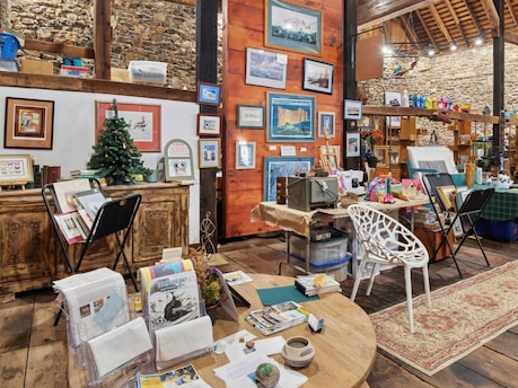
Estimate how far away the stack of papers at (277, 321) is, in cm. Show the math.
Opposite edges: (251, 325), (305, 310)
Actual size ≈ 25.9 cm
Size in the image = √((305 - 251)² + (325 - 310)²) = 56 px
Focal length ≈ 360 px
Depth = focal length · actual size / size in the image = 360 · 25.9 / 56 = 166.5 cm
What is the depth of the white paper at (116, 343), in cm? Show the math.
Opposite edges: (92, 360), (149, 333)
Actual size ≈ 21.4 cm
Size in the image = √((149 - 92)² + (360 - 333)²) = 63 px
Depth = focal length · actual size / size in the image = 360 · 21.4 / 63 = 122.3 cm
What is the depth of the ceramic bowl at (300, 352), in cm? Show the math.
Opposite edges: (281, 352), (315, 352)
Actual size ≈ 12.4 cm
Size in the image = 315 - 281 = 34 px
Depth = focal length · actual size / size in the image = 360 · 12.4 / 34 = 131.3 cm
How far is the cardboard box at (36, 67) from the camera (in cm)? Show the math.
Opposite edges: (20, 65), (54, 67)
Actual size ≈ 33.7 cm
Size in the image = √((54 - 20)² + (67 - 65)²) = 34 px
Depth = focal length · actual size / size in the image = 360 · 33.7 / 34 = 356.8 cm
